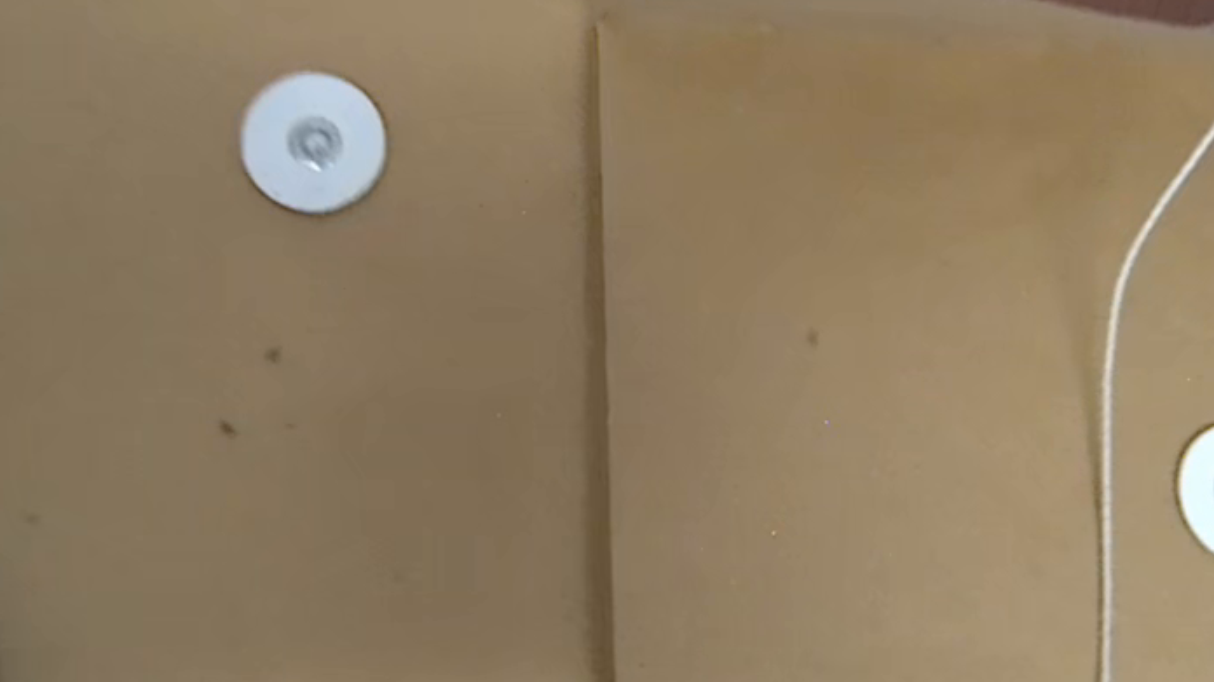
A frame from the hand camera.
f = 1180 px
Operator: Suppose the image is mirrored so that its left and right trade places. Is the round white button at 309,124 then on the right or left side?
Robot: Right.
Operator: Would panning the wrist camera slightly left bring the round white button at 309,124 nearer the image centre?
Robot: Yes.
